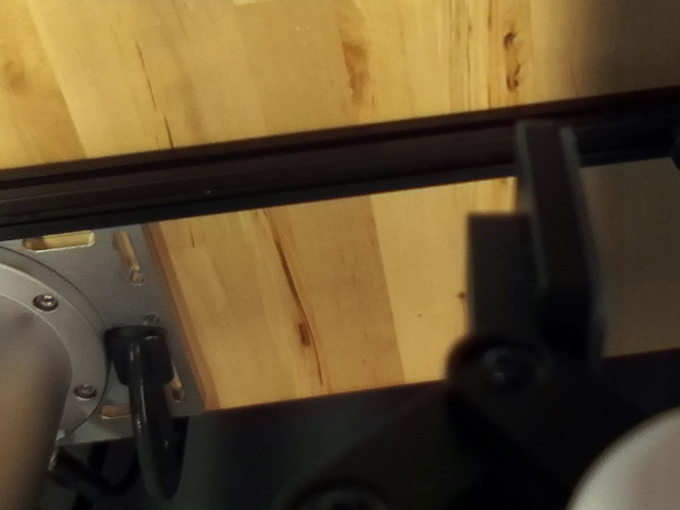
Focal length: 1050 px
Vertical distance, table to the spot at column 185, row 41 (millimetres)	0
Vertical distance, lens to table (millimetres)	340
